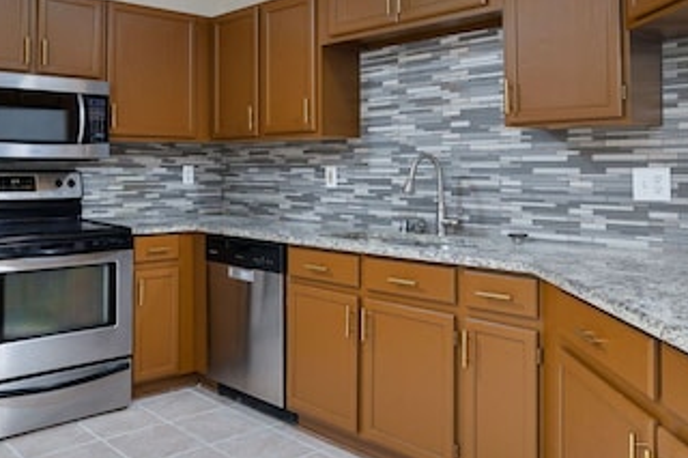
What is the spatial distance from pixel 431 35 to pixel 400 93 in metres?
0.33

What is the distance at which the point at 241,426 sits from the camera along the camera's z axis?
3175mm

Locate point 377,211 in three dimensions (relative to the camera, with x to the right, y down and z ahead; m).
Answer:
(0.16, -0.10, 3.48)

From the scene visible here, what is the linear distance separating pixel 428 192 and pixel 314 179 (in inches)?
30.7

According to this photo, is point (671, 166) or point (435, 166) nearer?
point (671, 166)

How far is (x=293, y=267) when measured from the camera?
3.09 metres

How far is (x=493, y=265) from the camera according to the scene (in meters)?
2.37

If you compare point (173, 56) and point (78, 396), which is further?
point (173, 56)

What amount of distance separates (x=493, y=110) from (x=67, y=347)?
2.24 meters

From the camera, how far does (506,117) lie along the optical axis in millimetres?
2664

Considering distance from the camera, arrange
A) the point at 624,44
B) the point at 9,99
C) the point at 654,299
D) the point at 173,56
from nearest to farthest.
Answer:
1. the point at 654,299
2. the point at 624,44
3. the point at 9,99
4. the point at 173,56

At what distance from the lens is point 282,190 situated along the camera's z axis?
3.96 meters

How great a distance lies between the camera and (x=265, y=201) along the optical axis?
4075mm

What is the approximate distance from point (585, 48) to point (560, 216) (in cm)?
71

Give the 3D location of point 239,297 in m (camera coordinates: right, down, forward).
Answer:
(-0.54, 0.34, 3.36)

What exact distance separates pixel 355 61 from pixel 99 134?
4.62 feet

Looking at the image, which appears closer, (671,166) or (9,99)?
(671,166)

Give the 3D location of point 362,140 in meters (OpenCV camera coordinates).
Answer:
(0.09, -0.48, 3.53)

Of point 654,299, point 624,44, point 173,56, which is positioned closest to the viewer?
point 654,299

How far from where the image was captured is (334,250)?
2.90m

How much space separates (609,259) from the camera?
2.39 meters

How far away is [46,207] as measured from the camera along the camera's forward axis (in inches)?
135

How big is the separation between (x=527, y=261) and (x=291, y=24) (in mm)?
1814
